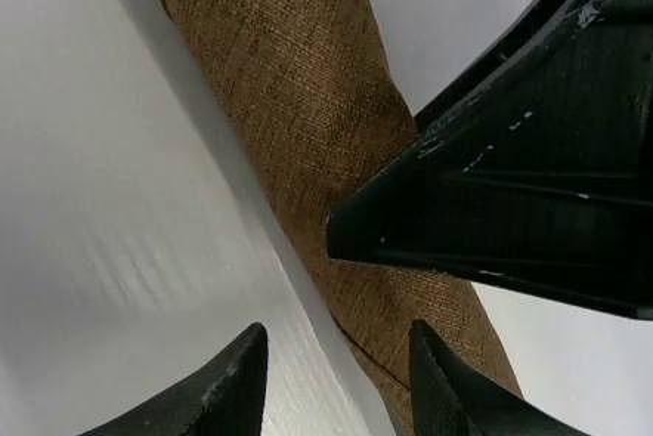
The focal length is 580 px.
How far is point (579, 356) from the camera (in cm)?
26.2
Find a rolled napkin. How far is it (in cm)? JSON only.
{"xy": [287, 37], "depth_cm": 14.9}
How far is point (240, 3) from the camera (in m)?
0.145
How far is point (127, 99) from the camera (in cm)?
14.9
